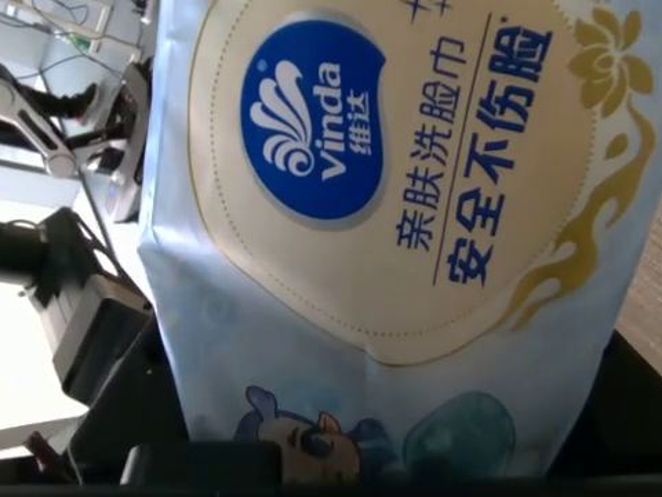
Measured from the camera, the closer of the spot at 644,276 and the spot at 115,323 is the spot at 644,276.
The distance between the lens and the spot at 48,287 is 58.8 centimetres.
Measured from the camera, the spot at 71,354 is 52.7 centimetres away.
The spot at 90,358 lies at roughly 51.9 centimetres from the camera.
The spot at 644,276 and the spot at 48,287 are 64.4 centimetres apart.
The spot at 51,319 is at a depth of 57.2 centimetres.
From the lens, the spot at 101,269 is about 55.0 centimetres away.
